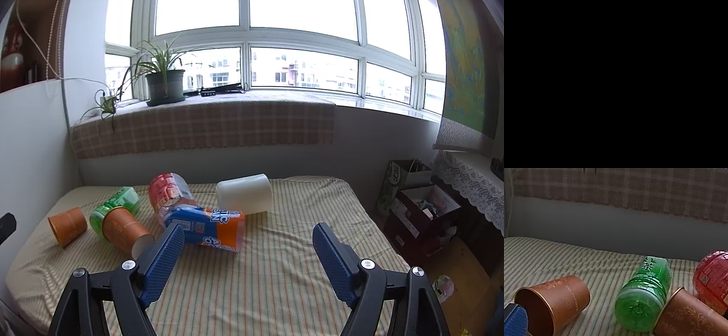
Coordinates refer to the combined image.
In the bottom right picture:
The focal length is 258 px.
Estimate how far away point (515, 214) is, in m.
0.63
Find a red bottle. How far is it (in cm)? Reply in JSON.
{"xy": [724, 283], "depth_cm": 33.8}
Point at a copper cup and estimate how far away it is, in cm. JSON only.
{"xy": [554, 311], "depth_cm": 26.7}
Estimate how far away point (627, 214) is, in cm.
59.7
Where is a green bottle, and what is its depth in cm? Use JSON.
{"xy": [644, 298], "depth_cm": 30.3}
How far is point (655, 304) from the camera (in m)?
0.30
